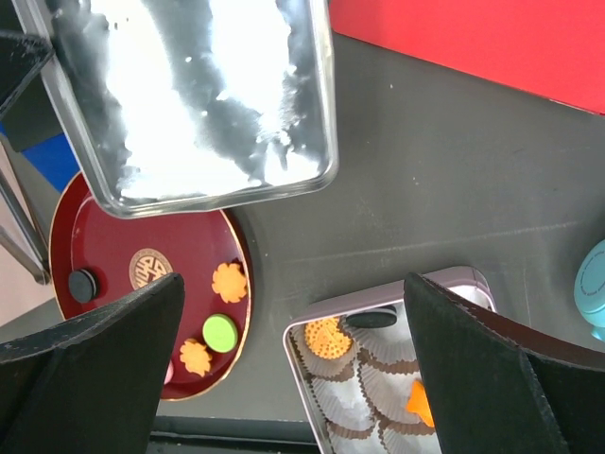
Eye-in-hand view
Q1. If a detector's box for the orange cookie at <196, 359> landed squarely on the yellow-orange cookie at <326, 340>, is the box displaced to the right or left of where it belongs?
A1. Right

Q2. In a horizontally flipped print of this photo, which half, right or left, should you tell a friend to check for the orange cookie at <196, 359>?
A2. Right

